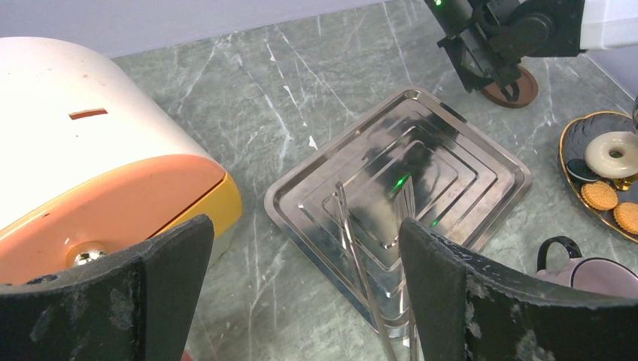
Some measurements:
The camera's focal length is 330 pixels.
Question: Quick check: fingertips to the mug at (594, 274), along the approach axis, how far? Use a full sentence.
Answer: The mug at (594, 274) lies ahead of the gripper tips, along the gripper axis, by 7.2 cm.

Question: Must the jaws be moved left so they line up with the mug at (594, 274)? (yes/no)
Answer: no

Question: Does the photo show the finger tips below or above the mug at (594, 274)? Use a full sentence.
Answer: The finger tips appear above the mug at (594, 274) in the photo.

